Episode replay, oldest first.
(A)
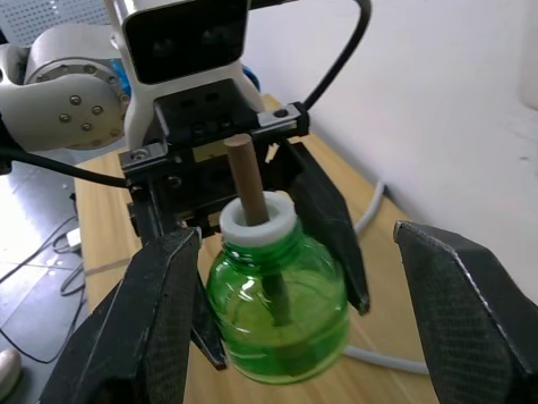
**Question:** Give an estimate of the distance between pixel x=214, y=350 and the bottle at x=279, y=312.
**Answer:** Straight line: 2.2 centimetres.

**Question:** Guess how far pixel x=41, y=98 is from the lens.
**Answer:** It's 21.7 centimetres away.

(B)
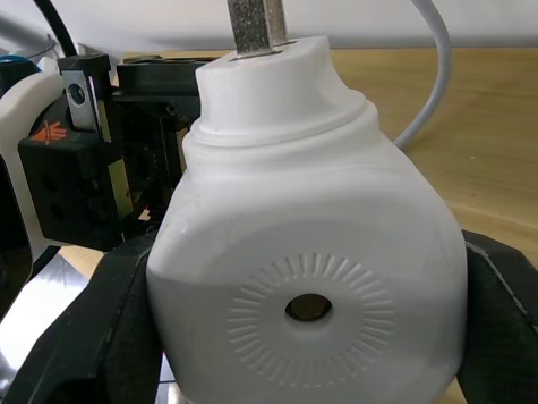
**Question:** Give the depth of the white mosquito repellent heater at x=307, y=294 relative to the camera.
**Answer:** The white mosquito repellent heater at x=307, y=294 sits about 7.7 centimetres away.

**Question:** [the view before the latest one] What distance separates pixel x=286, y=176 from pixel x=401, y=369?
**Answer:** Estimated: 16.7 centimetres.

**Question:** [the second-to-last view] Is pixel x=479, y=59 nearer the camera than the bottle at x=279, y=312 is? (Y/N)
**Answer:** N.

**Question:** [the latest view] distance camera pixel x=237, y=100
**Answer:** Roughly 7.1 centimetres.

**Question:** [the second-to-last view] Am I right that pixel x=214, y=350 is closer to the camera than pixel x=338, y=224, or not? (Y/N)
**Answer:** Y.

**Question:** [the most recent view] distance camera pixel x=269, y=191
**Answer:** Pixel x=269, y=191 sits about 7.0 centimetres away.

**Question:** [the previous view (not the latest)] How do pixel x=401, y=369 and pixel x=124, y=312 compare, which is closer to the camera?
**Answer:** Pixel x=124, y=312, I think.

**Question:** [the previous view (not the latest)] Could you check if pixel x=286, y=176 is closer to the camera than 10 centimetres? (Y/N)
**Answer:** N.

